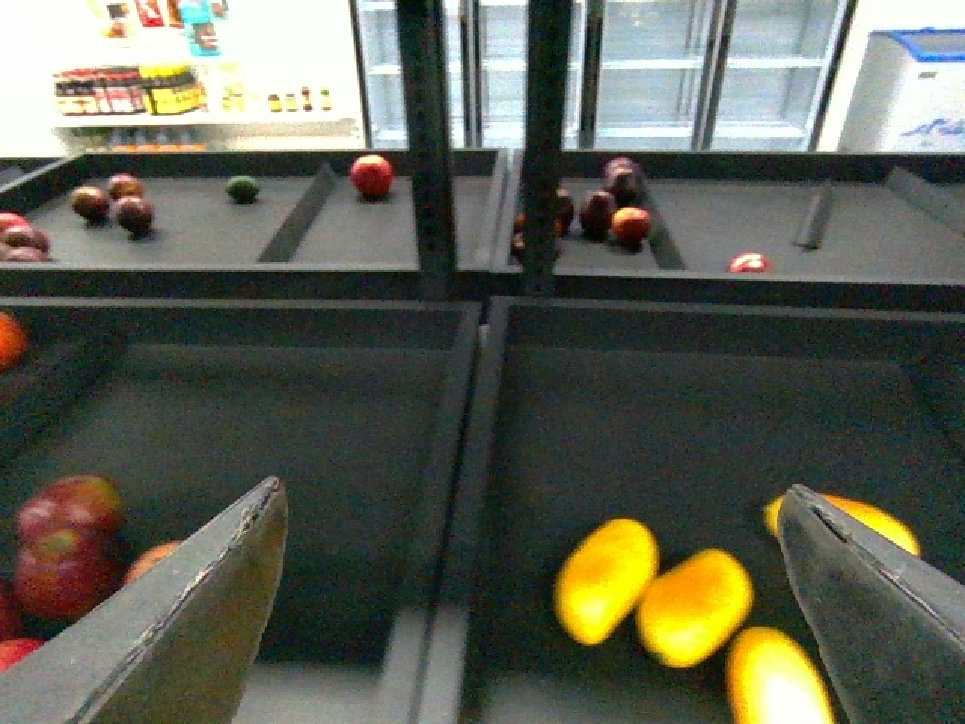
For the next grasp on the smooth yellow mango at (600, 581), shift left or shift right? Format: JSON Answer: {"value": "right"}
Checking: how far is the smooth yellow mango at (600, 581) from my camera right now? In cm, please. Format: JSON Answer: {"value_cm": 47.6}
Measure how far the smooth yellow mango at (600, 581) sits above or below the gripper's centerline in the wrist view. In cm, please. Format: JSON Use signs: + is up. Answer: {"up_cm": -31.5}
